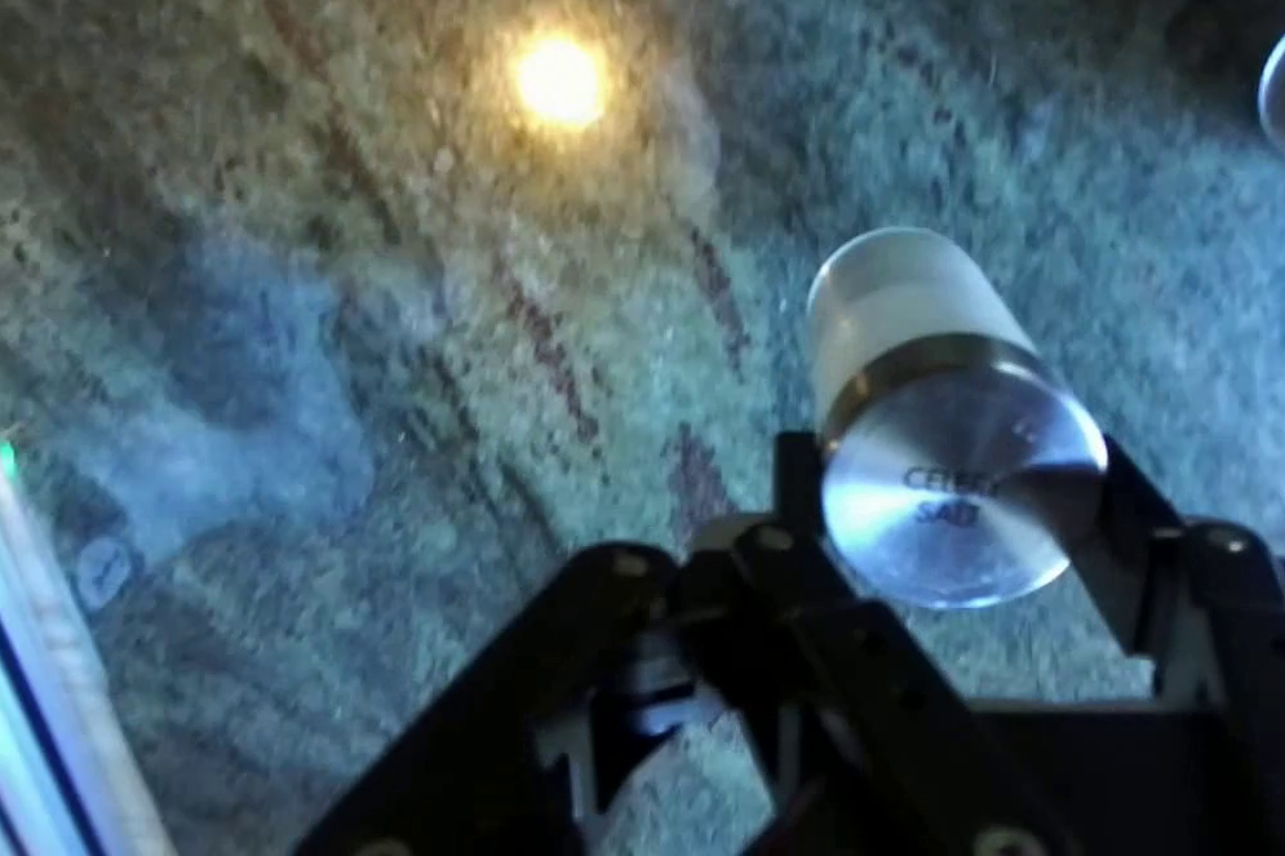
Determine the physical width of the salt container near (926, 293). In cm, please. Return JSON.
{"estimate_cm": 4.1}
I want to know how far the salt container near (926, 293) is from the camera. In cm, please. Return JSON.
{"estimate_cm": 17.3}
